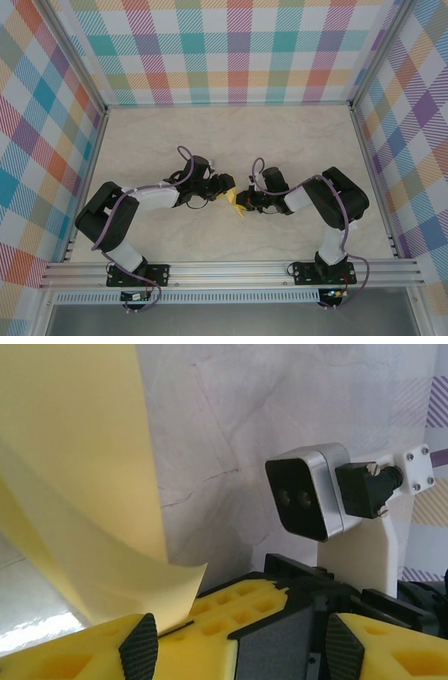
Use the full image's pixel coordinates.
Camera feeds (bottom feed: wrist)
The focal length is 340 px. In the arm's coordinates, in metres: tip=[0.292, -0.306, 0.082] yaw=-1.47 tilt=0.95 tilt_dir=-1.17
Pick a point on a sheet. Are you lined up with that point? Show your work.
Sheet: at (66, 453)
Where the gripper would land if lowered vertically: (114, 577)
Offset right in the image: about -0.013 m
Offset up in the image: about 0.048 m
Image right, in the arm's axes = (cos(yaw), sin(yaw)) = (cos(-1.47), sin(-1.47)) = (0.101, -0.995)
Image up, in the arm's axes = (-sin(yaw), cos(yaw)) = (0.995, 0.101)
Move = offset right * image right + offset up * image up = -0.013 * (0.101, -0.995) + 0.048 * (0.995, 0.101) = (0.046, 0.018) m
New position = tip + move = (0.292, -0.306) + (0.046, 0.018) = (0.338, -0.288) m
Distance to move = sqrt(0.046^2 + 0.018^2) = 0.049 m
Lined up (within 0.02 m)? 0.049 >= 0.02, so no
